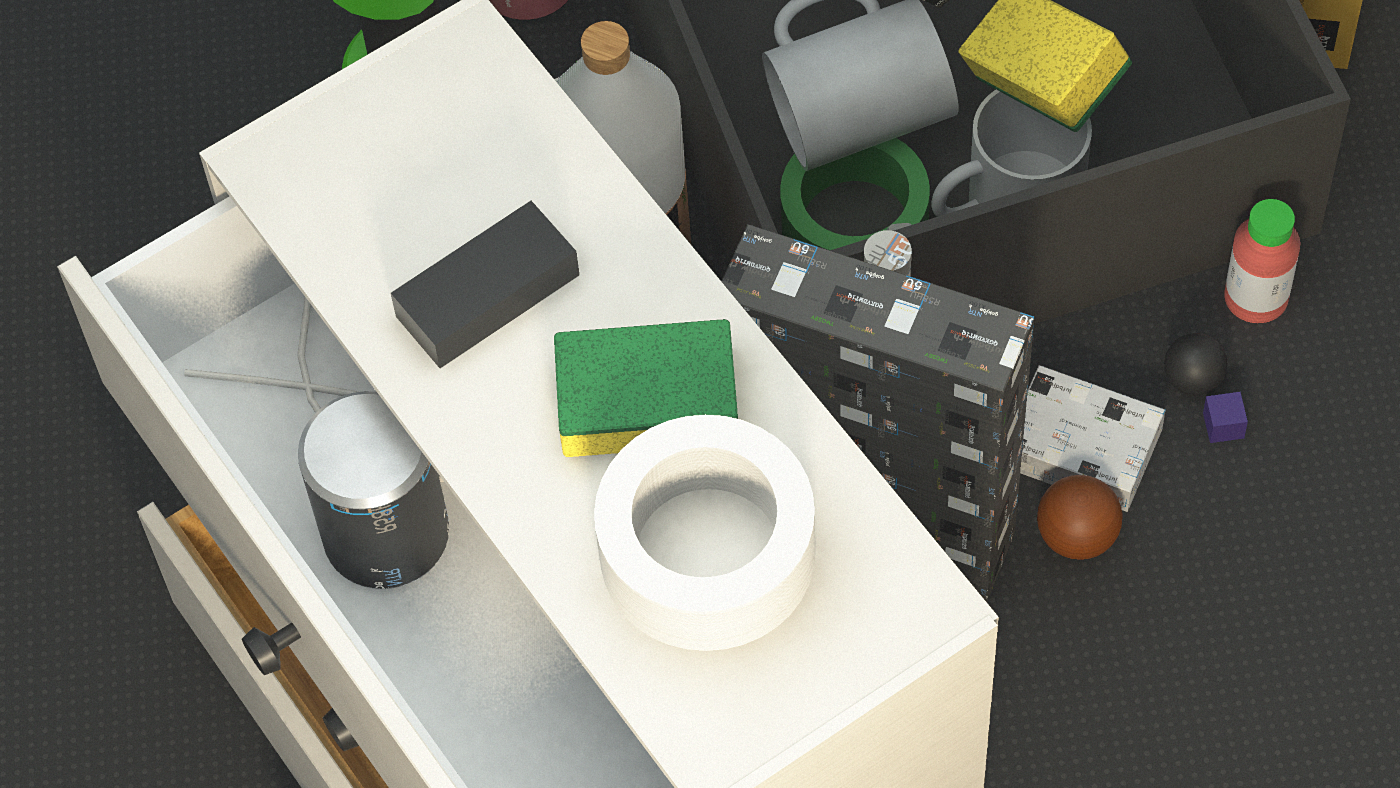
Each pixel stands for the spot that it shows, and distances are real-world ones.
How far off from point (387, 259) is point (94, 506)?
52.3 cm

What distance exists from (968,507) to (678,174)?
0.963 ft

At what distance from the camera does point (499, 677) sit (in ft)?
6.432

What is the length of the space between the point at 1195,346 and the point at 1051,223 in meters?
0.141

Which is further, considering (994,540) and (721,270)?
(721,270)

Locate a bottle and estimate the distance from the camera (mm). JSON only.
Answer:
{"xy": [1263, 263], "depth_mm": 2337}

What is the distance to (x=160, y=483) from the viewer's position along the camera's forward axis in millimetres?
2375

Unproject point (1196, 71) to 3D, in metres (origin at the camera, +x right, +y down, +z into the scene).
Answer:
(0.361, -0.234, 2.503)

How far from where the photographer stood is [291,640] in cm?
190.1

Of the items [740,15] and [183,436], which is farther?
[740,15]

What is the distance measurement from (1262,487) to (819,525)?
594 mm

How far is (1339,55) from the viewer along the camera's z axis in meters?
2.488

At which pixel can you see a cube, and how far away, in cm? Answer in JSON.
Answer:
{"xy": [1225, 417], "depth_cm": 234.1}

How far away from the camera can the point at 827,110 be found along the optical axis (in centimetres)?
235.1

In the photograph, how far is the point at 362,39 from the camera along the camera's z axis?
2.506 metres

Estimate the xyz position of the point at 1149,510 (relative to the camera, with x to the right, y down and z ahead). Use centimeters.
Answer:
(30.5, 7.9, 233.5)

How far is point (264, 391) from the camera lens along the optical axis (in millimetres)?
2057

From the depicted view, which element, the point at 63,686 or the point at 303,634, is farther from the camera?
the point at 63,686

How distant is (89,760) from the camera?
2276 mm
